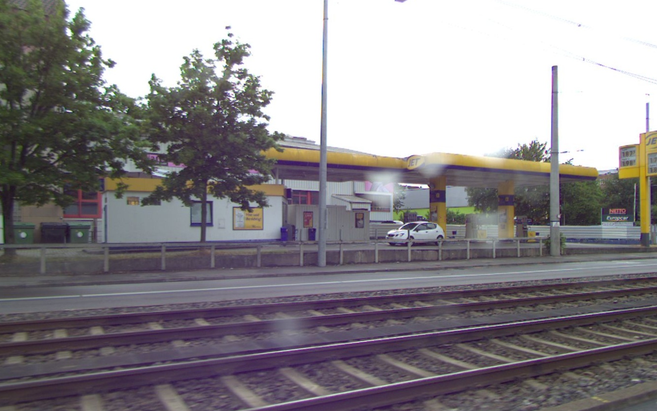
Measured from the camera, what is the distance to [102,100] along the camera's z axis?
16.1 m

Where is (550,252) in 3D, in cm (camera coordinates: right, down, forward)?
(1277, 262, 2886)

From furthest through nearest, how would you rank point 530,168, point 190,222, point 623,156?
point 623,156
point 530,168
point 190,222

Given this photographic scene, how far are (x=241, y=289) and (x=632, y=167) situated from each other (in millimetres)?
35355

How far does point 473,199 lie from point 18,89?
2496 inches

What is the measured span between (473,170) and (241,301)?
27839 millimetres

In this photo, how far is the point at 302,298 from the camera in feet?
30.1

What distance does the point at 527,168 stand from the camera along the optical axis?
3273cm

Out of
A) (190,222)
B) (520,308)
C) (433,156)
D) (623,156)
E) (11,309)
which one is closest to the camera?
(11,309)

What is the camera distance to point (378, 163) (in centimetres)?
2957

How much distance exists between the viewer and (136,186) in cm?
2324

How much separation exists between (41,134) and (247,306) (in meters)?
10.9

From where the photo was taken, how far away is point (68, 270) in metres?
15.9

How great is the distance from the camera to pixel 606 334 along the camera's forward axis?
740 cm

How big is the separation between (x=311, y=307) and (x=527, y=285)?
6.45m

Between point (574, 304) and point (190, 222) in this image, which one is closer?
point (574, 304)

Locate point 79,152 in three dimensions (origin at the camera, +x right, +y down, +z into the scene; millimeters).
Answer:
(-10231, -2120, 19334)

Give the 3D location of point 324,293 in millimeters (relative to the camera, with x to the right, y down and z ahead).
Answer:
(-99, 1819, 10391)

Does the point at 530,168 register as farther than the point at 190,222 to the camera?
Yes

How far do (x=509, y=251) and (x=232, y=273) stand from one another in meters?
17.7

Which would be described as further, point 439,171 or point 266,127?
point 439,171

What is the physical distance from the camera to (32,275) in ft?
47.0

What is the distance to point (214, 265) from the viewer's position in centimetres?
1845
